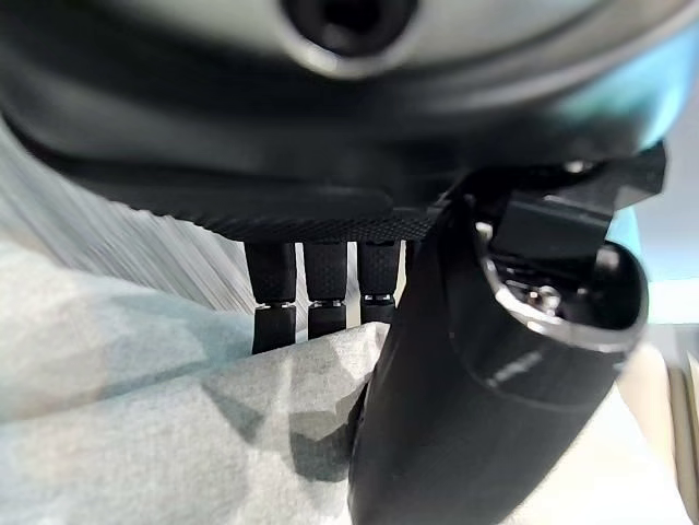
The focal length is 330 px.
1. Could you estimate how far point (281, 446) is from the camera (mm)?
101 mm.
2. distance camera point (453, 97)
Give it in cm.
5.0 cm.
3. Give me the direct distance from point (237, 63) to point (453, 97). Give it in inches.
1.2 in.
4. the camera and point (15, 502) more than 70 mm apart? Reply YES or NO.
YES.
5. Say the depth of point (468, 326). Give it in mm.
60 mm.
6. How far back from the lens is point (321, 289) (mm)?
147 mm.
